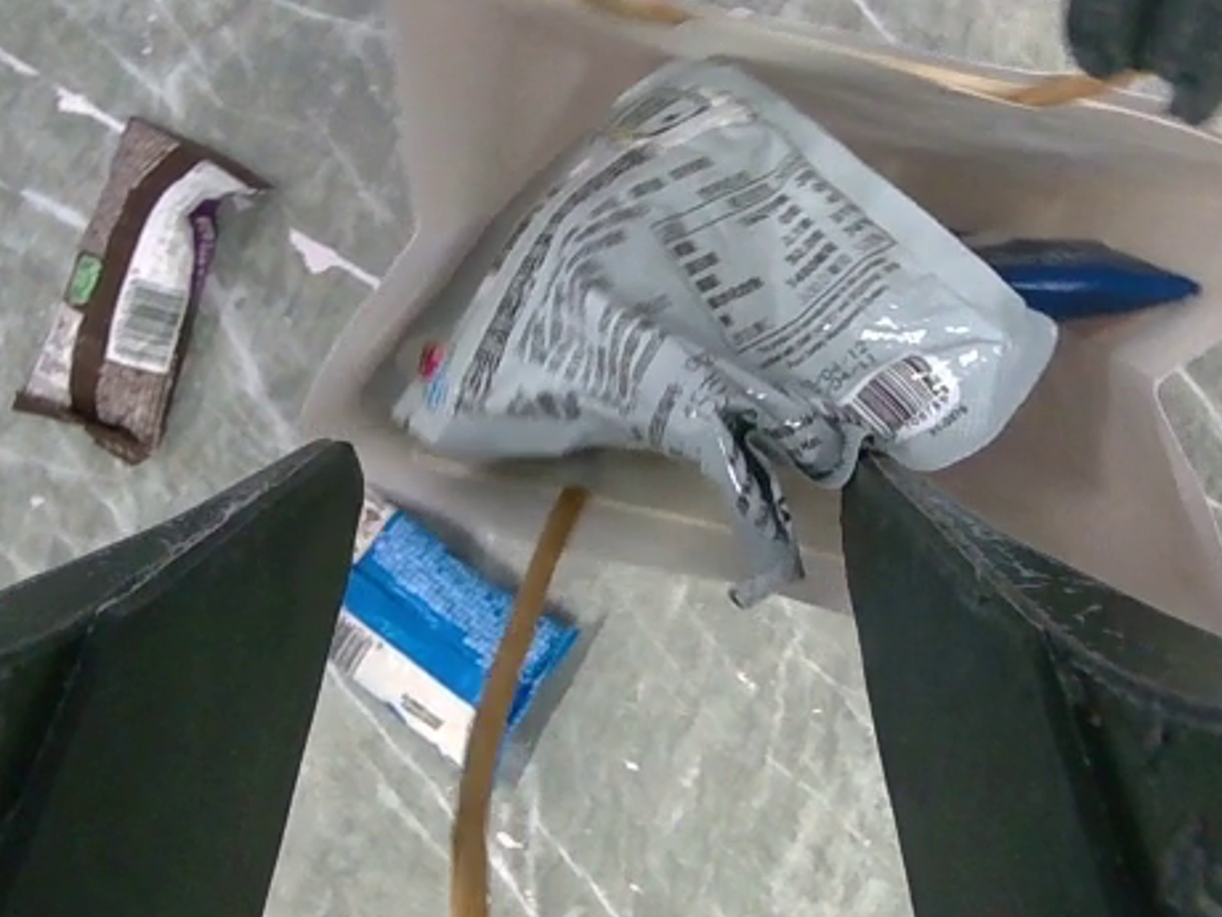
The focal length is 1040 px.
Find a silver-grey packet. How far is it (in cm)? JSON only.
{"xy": [694, 272], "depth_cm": 15.9}
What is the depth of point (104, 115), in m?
0.401
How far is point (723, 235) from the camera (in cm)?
16.2
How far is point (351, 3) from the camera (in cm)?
39.7
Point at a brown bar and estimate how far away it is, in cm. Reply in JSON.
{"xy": [131, 288], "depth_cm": 36.1}
